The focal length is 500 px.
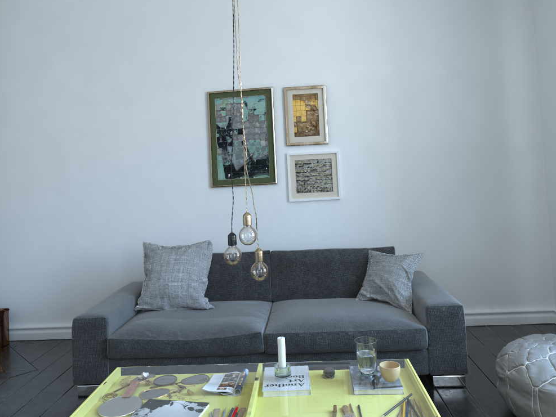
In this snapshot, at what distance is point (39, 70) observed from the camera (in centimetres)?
420

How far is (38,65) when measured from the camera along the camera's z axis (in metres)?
4.20

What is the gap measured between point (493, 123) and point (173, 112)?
105 inches

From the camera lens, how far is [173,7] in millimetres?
4103

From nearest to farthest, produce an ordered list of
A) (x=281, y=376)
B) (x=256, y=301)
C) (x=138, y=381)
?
(x=281, y=376) → (x=256, y=301) → (x=138, y=381)

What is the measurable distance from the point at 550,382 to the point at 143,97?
3.46 metres

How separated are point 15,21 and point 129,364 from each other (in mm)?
3112

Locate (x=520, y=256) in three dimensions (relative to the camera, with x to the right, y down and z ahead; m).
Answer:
(1.97, 0.38, 4.10)

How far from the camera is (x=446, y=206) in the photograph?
4.10 m

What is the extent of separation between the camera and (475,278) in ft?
13.6

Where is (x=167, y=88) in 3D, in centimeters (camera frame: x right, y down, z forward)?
(-95, -102, 415)

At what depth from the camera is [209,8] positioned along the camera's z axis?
409 cm

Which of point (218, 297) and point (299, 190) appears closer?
point (218, 297)

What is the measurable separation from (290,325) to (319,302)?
53 cm

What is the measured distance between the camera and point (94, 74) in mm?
4179

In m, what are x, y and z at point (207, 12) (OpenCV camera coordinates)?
(-0.61, -1.68, 4.09)

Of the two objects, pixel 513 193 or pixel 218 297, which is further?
pixel 513 193

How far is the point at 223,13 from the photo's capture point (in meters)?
4.08

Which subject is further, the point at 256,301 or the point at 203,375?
the point at 203,375

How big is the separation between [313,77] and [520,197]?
6.41 feet

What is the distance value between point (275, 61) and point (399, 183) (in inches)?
57.4

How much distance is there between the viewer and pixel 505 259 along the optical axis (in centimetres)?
411

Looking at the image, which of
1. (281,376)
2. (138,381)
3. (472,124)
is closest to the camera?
(281,376)
